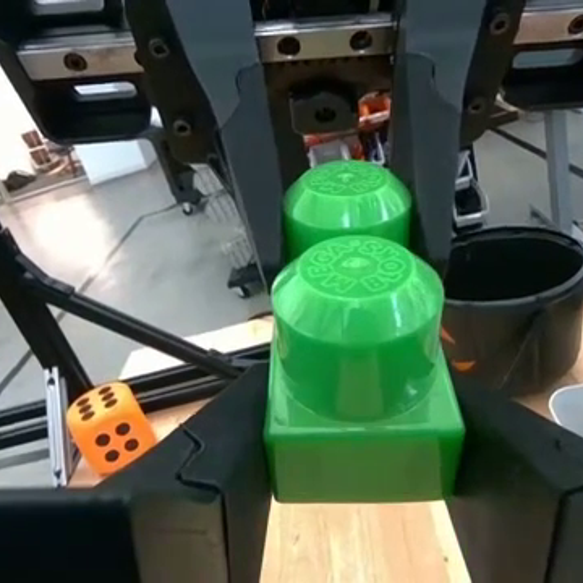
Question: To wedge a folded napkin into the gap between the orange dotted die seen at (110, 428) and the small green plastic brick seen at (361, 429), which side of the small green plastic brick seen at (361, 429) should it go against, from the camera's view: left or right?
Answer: Left

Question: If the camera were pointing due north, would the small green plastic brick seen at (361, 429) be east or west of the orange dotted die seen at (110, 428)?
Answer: East

